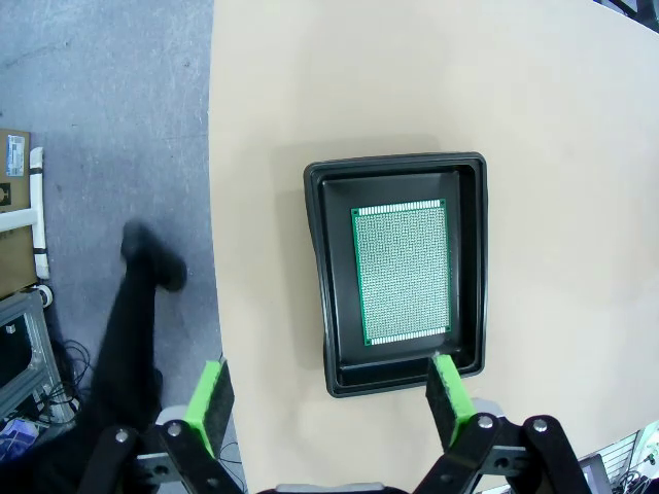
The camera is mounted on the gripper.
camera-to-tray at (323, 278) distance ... 27.2 cm
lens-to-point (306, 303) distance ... 30.6 cm
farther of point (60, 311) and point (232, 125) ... point (60, 311)
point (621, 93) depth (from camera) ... 29.3 cm
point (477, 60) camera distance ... 27.8 cm
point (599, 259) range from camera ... 32.5 cm
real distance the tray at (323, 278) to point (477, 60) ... 23.1 cm
